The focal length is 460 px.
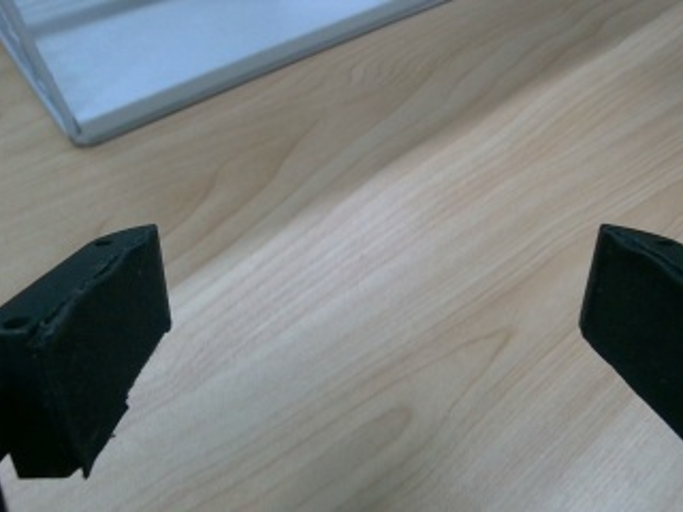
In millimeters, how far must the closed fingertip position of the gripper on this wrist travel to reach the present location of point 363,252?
80

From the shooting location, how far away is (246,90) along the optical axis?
0.800 feet

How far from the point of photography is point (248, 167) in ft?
0.700

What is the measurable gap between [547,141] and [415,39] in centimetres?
10.5

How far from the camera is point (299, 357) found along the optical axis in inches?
6.52

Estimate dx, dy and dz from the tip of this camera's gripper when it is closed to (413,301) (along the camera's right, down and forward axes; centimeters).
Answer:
(1.8, 1.6, 6.9)

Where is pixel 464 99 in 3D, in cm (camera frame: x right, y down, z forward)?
(6.7, -8.5, 25.0)

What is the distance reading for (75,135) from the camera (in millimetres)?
213

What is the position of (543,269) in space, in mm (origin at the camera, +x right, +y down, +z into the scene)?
(83, 6, 191)

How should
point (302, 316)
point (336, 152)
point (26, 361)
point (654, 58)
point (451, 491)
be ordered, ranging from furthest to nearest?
point (654, 58), point (336, 152), point (302, 316), point (451, 491), point (26, 361)

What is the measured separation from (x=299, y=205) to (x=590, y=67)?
0.204 metres

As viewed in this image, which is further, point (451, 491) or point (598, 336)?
point (451, 491)

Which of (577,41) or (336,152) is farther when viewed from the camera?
(577,41)

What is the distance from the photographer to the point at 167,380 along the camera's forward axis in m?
0.159

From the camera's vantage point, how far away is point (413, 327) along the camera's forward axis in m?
0.174

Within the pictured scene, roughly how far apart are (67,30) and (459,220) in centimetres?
22.9

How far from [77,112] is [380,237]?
6.05 inches

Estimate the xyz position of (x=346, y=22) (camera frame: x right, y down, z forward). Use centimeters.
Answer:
(0.3, -13.3, 26.2)

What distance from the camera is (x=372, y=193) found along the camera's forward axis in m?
0.209

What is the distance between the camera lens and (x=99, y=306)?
0.235 ft

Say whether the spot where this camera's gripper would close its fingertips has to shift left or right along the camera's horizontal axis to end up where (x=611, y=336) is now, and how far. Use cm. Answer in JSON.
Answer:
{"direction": "right", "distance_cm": 4.0}

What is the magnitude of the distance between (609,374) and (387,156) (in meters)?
0.130

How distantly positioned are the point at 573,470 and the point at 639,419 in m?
0.032

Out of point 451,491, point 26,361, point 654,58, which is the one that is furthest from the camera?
point 654,58

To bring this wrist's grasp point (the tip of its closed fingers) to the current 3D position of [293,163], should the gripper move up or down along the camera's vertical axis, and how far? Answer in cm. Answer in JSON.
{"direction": "up", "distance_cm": 4.5}

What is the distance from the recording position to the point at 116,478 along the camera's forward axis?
14.2cm

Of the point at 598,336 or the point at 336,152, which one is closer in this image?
the point at 598,336
